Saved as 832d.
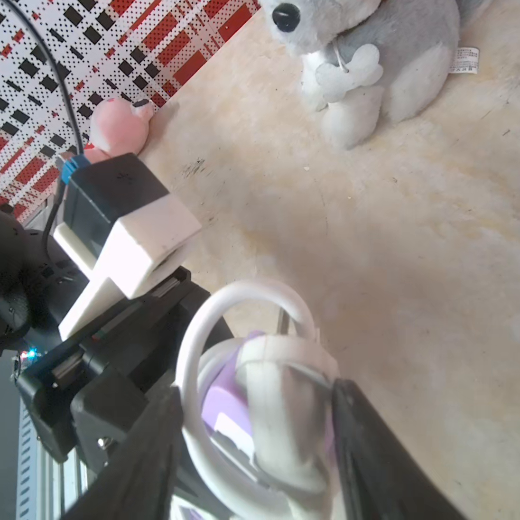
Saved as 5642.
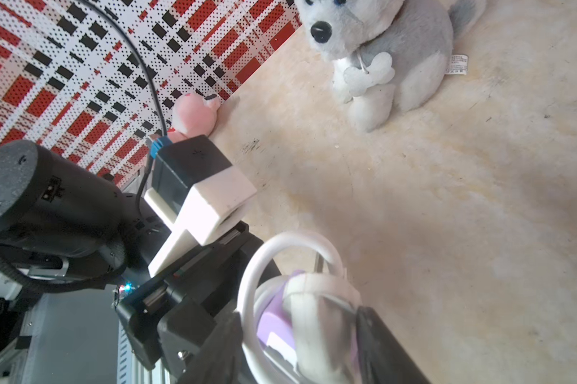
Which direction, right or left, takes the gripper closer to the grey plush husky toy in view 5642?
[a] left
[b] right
[b] right
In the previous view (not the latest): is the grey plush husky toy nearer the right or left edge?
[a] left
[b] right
[b] right
